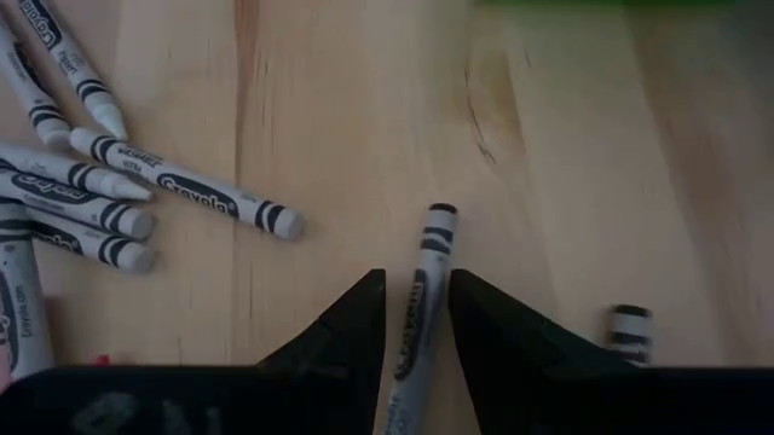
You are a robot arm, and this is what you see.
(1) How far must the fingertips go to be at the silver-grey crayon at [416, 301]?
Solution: 0.8 centimetres from the fingertips.
